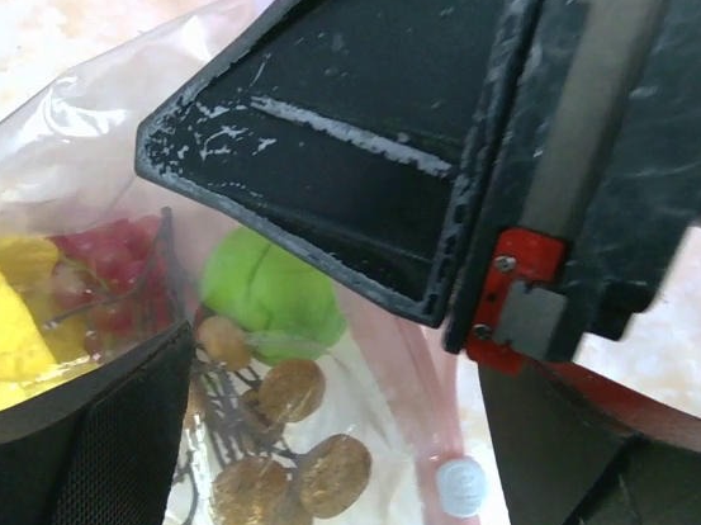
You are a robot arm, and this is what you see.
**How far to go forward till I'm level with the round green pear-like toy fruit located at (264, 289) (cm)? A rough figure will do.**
About 5 cm, forward only.

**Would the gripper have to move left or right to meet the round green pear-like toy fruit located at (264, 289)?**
It's left for the round green pear-like toy fruit located at (264, 289).

